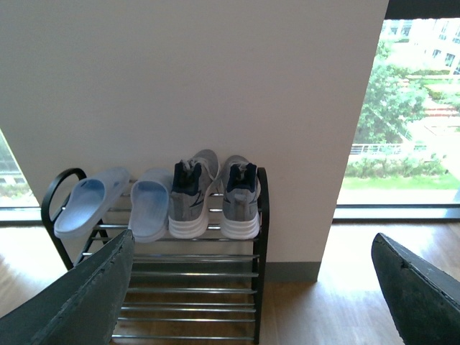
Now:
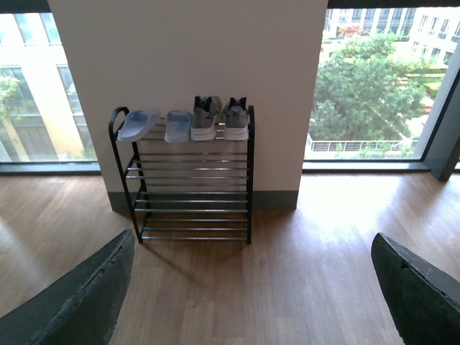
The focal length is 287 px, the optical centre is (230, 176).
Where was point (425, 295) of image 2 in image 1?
on the gripper
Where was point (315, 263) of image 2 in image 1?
hidden
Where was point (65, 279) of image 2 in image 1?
on the gripper
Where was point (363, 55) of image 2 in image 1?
hidden
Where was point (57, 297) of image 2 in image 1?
on the gripper
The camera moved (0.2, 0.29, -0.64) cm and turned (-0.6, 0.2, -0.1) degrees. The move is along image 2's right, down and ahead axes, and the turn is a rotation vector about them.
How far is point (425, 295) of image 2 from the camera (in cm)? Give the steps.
Match in image 1: it moves with the camera, so can't triangulate
Depth by eye: about 7.5 cm
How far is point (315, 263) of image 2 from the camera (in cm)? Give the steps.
Match in image 1: hidden, so can't triangulate
Depth by eye: about 107.9 cm
